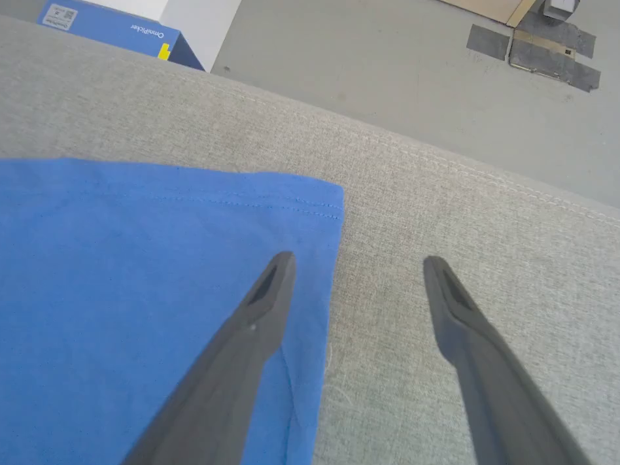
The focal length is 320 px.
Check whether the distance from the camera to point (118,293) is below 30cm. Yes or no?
Yes
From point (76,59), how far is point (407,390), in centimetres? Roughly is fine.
27cm or so.
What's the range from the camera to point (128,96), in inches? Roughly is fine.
It's about 8in away.
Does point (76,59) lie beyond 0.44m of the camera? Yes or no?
No
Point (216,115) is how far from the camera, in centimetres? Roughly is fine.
The camera is 19cm from point (216,115).
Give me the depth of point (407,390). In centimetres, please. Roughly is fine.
Point (407,390) sits about 15cm away.
